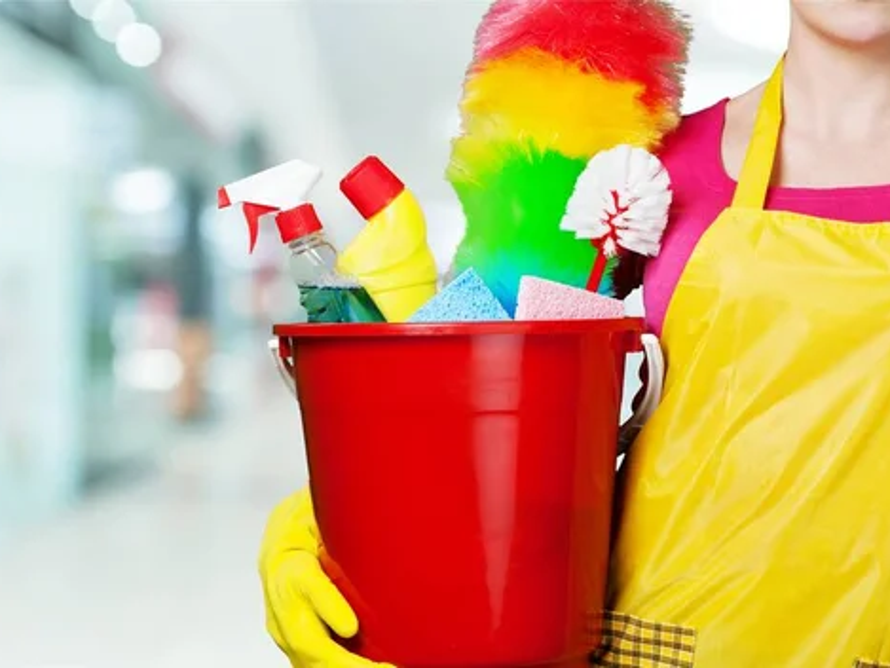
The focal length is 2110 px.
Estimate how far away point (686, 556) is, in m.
1.699
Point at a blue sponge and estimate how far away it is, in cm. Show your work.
Pixel: (462, 302)
Edges: (410, 317), (496, 298)
Size in pixels = √((496 − 410)² + (317 − 298)²) = 88 px
Actual size ≈ 6.6 cm
Depth = focal length × actual size ÷ size in pixels = 2110 × 6.6 ÷ 88 = 158.2 cm
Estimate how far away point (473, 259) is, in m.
1.694
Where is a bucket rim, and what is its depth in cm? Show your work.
Pixel: (462, 329)
Edges: (272, 329), (644, 325)
Size in pixels = √((644 − 272)² + (329 − 325)²) = 372 px
Actual size ≈ 28.7 cm
Depth = focal length × actual size ÷ size in pixels = 2110 × 28.7 ÷ 372 = 162.8 cm
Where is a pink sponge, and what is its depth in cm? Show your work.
Pixel: (562, 302)
Edges: (517, 296), (623, 310)
Size in pixels = √((623 − 517)² + (310 − 296)²) = 107 px
Actual size ≈ 8.2 cm
Depth = focal length × actual size ÷ size in pixels = 2110 × 8.2 ÷ 107 = 161.7 cm
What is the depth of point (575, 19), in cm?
171.2
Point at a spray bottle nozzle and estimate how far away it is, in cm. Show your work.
Pixel: (270, 192)
Edges: (221, 207), (319, 169)
Size in pixels = √((319 − 221)² + (207 − 169)²) = 105 px
Actual size ≈ 8.5 cm
Depth = focal length × actual size ÷ size in pixels = 2110 × 8.5 ÷ 105 = 170.8 cm
